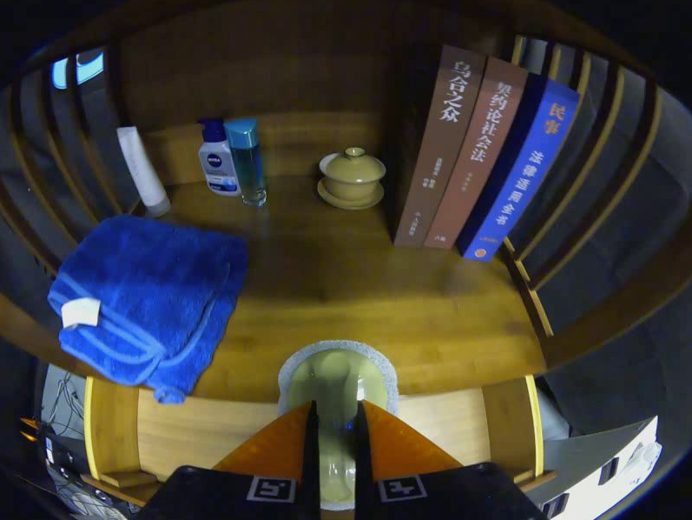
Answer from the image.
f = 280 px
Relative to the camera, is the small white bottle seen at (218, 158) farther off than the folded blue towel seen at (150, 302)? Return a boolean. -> True
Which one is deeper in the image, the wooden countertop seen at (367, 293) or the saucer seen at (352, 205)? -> The saucer
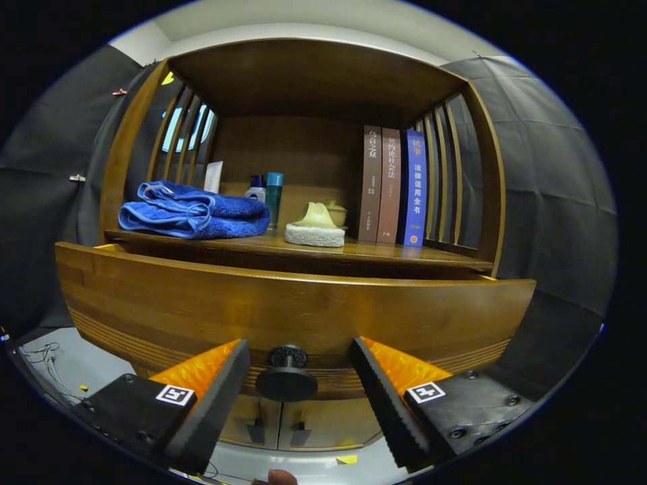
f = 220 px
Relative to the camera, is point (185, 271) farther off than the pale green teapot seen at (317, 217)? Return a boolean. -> False
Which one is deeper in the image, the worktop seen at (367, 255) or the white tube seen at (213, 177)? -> The white tube
